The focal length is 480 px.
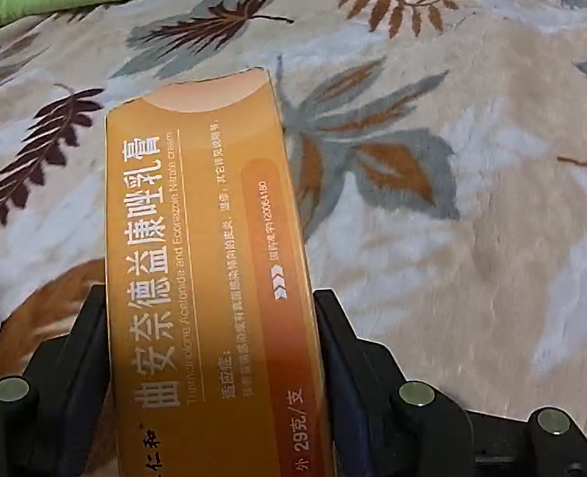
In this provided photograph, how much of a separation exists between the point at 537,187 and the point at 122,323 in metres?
0.20

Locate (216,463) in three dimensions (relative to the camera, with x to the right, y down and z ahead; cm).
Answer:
(-1.4, 4.7, 9.1)

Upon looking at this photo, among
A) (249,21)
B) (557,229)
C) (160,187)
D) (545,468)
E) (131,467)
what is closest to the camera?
(545,468)

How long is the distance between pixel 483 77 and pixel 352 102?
8.3cm

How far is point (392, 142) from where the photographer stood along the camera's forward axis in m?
0.26

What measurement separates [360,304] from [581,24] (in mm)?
274

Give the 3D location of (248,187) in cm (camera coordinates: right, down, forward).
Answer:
(-1.0, -1.2, 11.0)

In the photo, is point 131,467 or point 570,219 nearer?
point 131,467

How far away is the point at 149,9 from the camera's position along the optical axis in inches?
16.54

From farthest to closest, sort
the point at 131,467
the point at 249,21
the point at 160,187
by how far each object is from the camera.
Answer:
1. the point at 249,21
2. the point at 160,187
3. the point at 131,467

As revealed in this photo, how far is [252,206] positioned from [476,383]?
11.7cm

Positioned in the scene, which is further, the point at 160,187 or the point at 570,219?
the point at 570,219

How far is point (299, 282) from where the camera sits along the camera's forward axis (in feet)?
0.34

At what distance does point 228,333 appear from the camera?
10.0cm

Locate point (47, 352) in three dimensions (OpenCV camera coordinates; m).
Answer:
(-0.049, 0.025, 0.088)

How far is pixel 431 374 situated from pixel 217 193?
114 millimetres

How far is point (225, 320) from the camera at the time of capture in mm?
101

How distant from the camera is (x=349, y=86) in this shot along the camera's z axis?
0.29 meters

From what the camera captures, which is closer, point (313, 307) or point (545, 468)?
point (545, 468)

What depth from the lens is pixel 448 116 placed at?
0.25 m

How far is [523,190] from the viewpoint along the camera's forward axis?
21.4cm

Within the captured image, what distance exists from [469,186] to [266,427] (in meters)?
0.17

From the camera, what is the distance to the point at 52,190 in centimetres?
28.2
